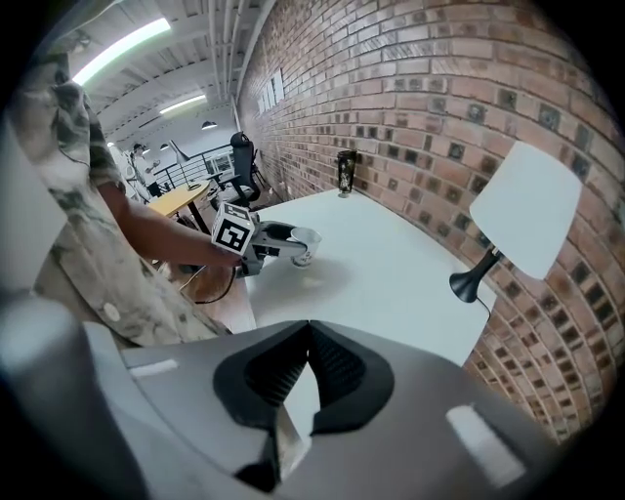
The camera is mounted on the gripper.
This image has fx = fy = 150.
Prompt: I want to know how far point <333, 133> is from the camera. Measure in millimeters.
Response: About 672 mm.

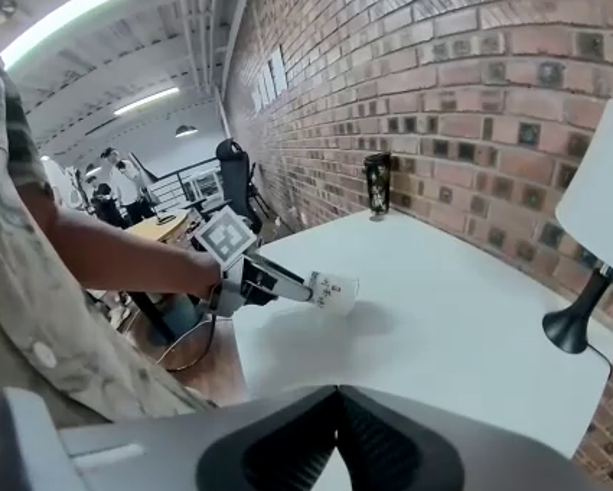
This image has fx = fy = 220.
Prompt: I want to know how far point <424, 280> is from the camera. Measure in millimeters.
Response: About 410 mm.

